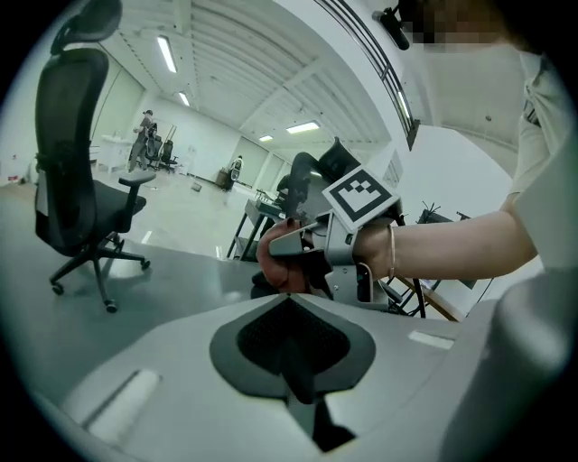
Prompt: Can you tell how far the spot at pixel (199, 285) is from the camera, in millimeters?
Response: 835 millimeters

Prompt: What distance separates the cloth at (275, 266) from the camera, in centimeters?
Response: 20.9 centimeters

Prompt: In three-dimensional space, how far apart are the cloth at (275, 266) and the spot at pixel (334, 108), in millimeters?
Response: 2861 millimeters

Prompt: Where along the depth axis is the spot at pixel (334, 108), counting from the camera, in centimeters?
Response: 188.4 centimeters

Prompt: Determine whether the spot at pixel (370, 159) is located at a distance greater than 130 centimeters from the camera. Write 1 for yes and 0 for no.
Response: 1

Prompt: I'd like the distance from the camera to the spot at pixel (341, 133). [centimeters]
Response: 257.6 centimeters

